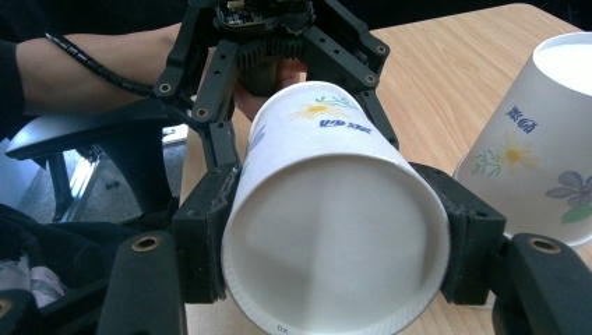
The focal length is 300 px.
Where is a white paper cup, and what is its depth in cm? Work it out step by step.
Position in the image: (335, 242)
Opposite edges: (232, 208), (441, 208)
Apparent size = 441 − 232 = 209 px
Physical size ≈ 5.0 cm
Distance = focal length × physical size / apparent size = 300 × 5.0 / 209 = 7.2 cm
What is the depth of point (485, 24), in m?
0.50
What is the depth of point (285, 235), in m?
0.07
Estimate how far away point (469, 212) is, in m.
0.07
